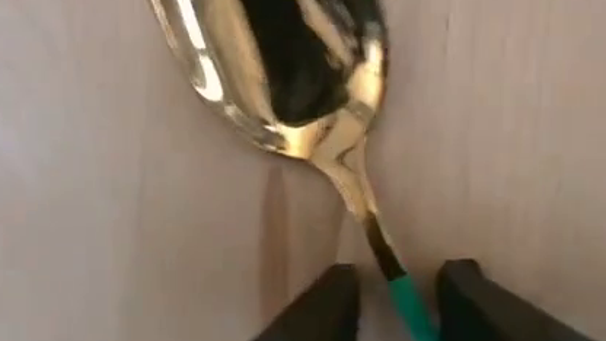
As far as I can tell, the spoon @ (x=286, y=51) is 9.4 centimeters from the camera.
The direct distance between the spoon @ (x=286, y=51) and the point at (x=144, y=241) works out to 4.9 centimeters.
Measured from the camera, the point at (x=133, y=92) is 10.1 centimeters away.
Along the camera's viewing axis, the point at (x=144, y=241) is 10.3 centimeters out.
In the real scene, the point at (x=133, y=92) and the point at (x=584, y=325) are separated by 10.6 centimeters, point to point.
The point at (x=584, y=325) appears at a camera distance of 9.3 centimeters.
